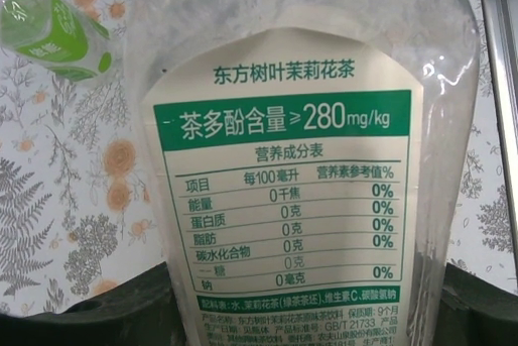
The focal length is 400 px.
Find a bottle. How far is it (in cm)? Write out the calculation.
Position in the image: (33, 23)
Edges: (32, 61), (62, 0)
Apparent size = √((62 − 32)² + (61 − 0)²) = 68 px
Actual size ≈ 6.2 cm
Distance from the camera = focal length × actual size / apparent size = 400 × 6.2 / 68 = 36.5 cm
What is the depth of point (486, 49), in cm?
34.3
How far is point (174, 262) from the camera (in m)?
0.070
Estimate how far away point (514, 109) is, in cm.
33.0
